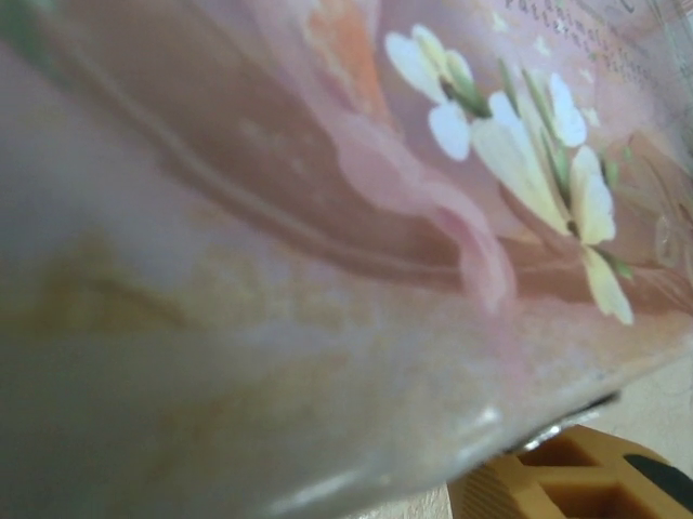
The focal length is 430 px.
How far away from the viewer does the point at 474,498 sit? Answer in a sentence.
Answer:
The distance from the camera to the point at 474,498 is 0.069 m.
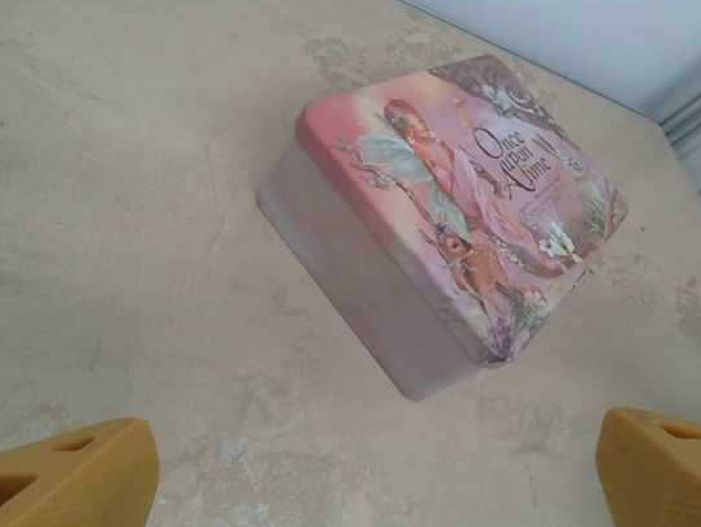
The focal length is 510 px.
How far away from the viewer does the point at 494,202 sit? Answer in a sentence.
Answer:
The distance from the camera to the point at 494,202 is 0.323 m.
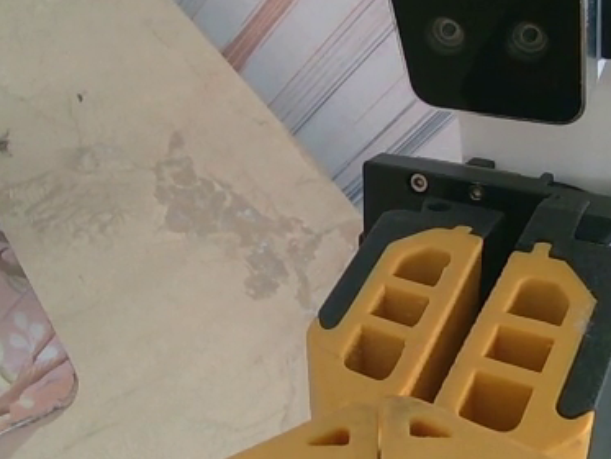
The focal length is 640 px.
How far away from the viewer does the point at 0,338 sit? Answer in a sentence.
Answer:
The distance from the camera to the point at 0,338 is 0.293 m.
